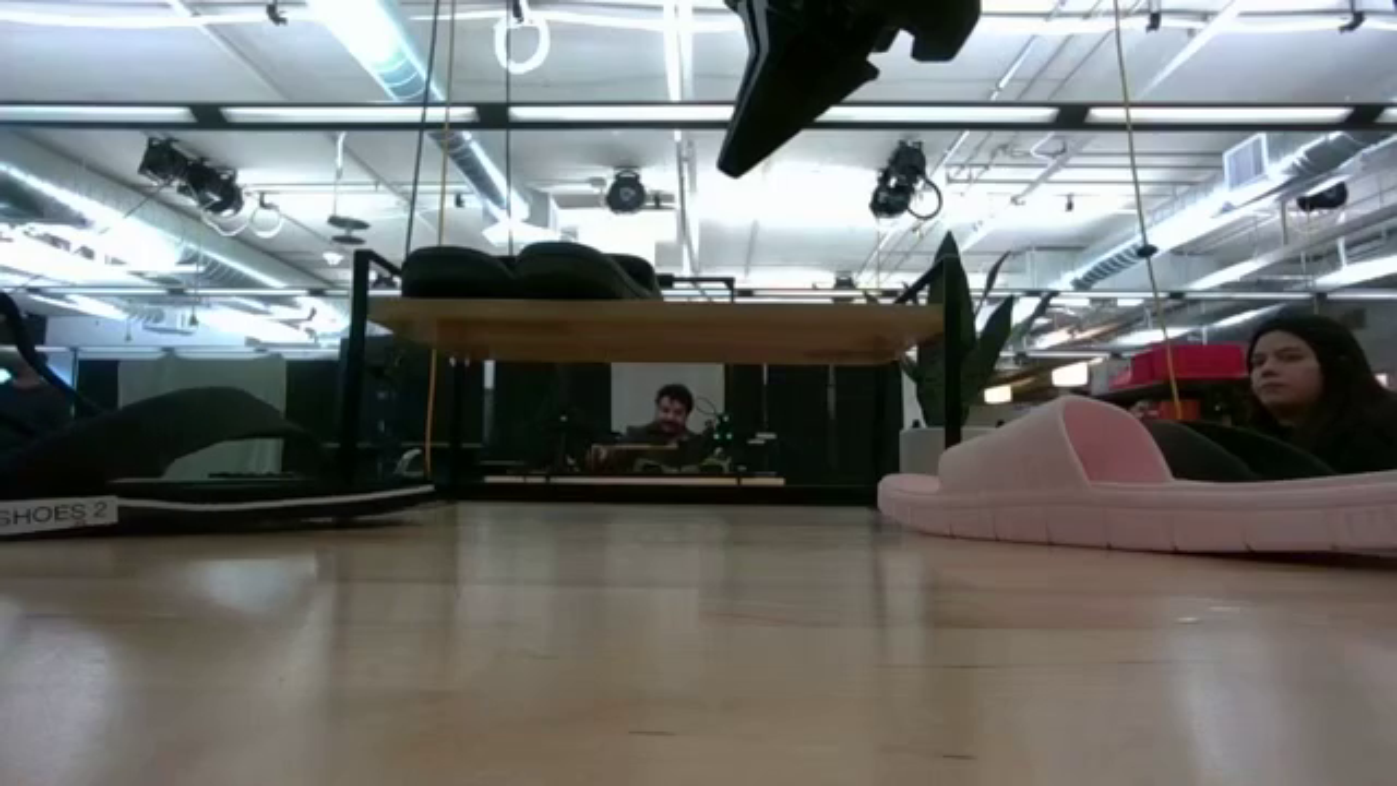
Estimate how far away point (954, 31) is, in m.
0.243
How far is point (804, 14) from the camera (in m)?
0.285
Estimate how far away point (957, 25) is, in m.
0.242
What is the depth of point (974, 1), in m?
0.240
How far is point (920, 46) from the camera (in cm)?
27.0
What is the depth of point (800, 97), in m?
0.319
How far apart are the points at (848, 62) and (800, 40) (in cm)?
2.4
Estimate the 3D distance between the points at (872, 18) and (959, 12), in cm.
5.9
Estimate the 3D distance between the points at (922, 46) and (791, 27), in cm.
5.9
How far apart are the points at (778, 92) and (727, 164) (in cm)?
3.9
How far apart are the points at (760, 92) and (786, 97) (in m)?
0.012
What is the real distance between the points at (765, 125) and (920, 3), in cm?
9.8
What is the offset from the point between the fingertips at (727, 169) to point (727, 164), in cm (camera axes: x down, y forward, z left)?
0.0, -0.6, 0.0
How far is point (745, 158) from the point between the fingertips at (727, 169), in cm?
1.1
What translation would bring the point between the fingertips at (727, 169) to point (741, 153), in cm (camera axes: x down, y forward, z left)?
-0.4, -0.9, -0.6
